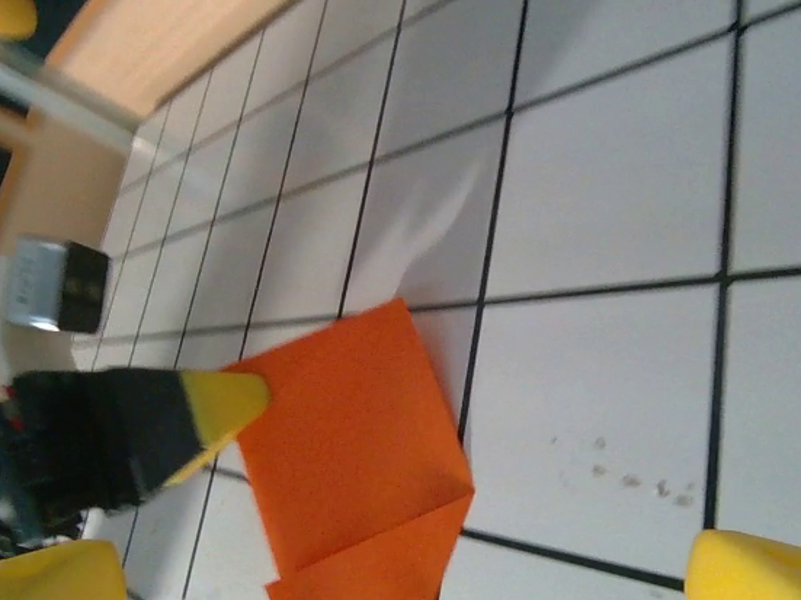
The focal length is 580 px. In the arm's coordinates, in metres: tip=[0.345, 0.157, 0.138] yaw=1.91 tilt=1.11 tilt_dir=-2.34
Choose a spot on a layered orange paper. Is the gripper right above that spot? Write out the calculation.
Layered orange paper: at (356, 465)
Going straight down, the gripper lands at: (673, 597)
Gap right in the picture ≈ -0.112 m
Gap up in the picture ≈ 0.060 m
Picture right, in the arm's axes = (cos(yaw), sin(yaw)) = (cos(1.91), sin(1.91)) = (-0.333, 0.943)
Picture up, in the arm's axes = (-sin(yaw), cos(yaw)) = (-0.943, -0.333)
Move = gap right × picture right + gap up × picture up = -0.112 × (-0.333, 0.943) + 0.060 × (-0.943, -0.333) = (-0.019, -0.126) m
Goal = tip + move = (0.345, 0.157) + (-0.019, -0.126) = (0.326, 0.031) m
Length of the move = √((-0.019)² + (-0.126)²) = 0.127 m
Lined up (within 0.02 m)? 0.127 ≥ 0.02, so no
